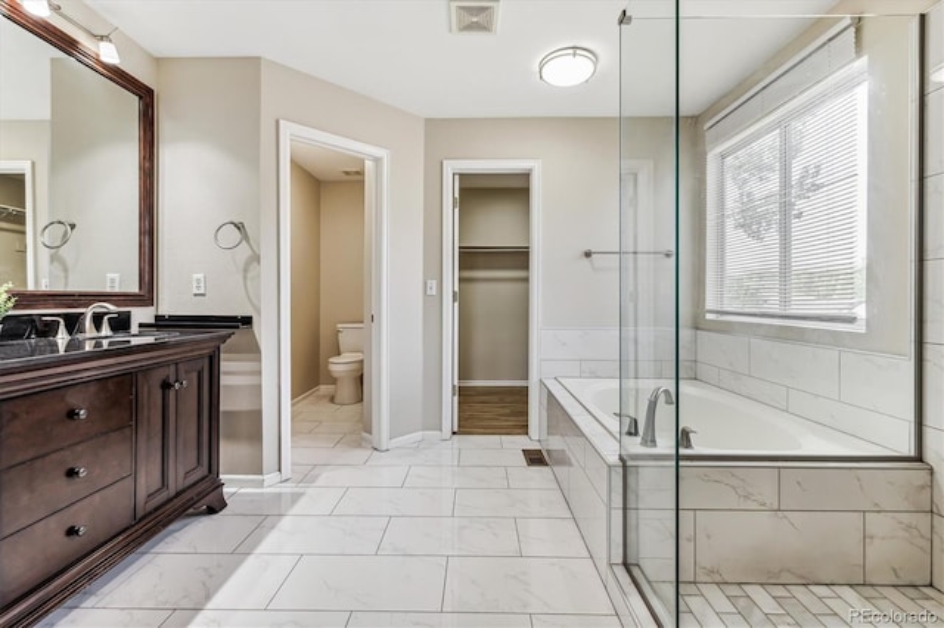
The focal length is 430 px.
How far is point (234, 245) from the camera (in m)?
2.422
